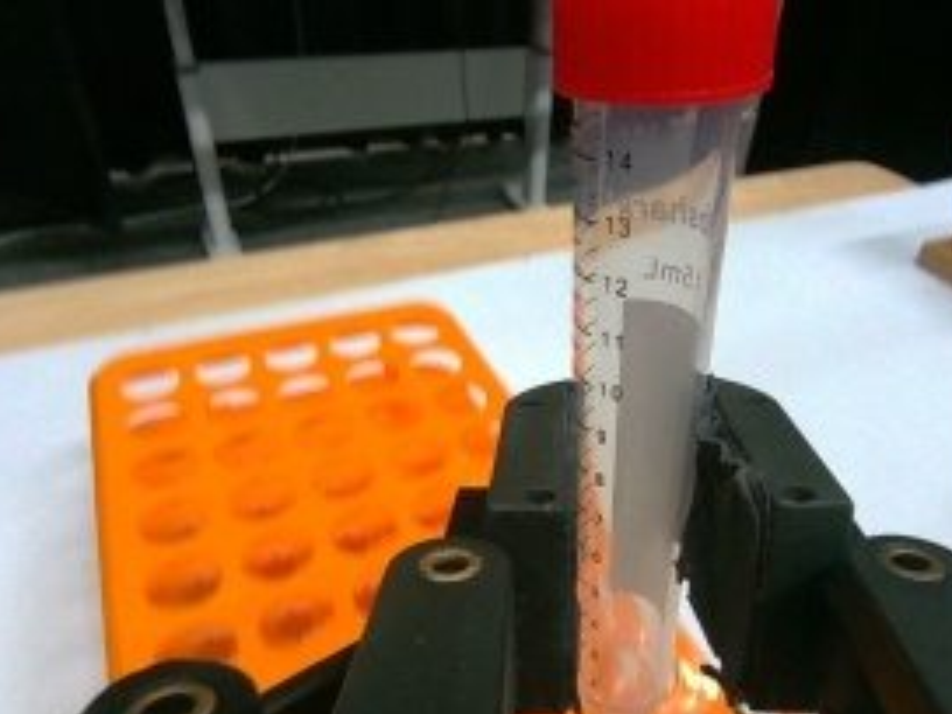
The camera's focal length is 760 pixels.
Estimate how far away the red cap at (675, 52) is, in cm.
6.4
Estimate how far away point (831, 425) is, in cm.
33.8
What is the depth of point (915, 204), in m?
0.555
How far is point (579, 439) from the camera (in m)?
0.087
